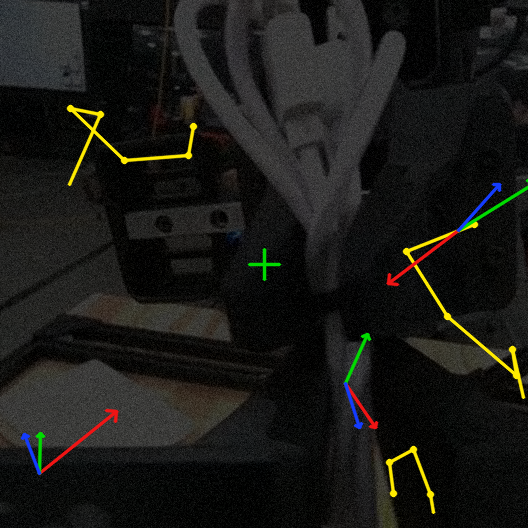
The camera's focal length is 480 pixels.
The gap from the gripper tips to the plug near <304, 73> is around 60 millimeters.
